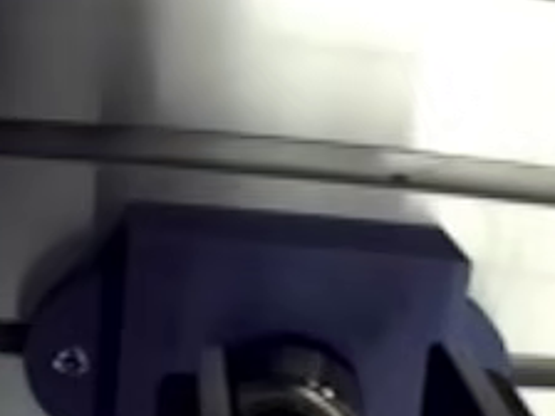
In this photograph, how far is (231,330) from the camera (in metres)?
0.202

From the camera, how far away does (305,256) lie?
19.9 cm

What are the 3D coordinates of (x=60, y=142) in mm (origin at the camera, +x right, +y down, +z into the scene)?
(-50, -15, 216)

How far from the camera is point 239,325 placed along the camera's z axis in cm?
20.1

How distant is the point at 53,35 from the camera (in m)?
0.204

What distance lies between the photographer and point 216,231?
20.2cm

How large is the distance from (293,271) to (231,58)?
0.162ft

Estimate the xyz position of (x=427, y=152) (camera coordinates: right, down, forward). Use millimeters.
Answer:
(35, -13, 221)

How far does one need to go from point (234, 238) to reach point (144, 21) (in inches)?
2.05

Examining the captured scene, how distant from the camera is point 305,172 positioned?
224 mm

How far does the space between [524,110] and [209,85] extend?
7.5 cm

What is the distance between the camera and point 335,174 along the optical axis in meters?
0.225

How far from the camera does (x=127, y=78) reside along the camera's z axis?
0.208 meters

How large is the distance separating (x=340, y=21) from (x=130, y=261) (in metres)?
0.071

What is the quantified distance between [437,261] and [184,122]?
0.064 meters

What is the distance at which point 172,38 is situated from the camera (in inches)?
8.15

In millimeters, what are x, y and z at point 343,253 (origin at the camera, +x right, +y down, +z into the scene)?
(14, 10, 200)

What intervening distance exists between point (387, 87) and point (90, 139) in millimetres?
69
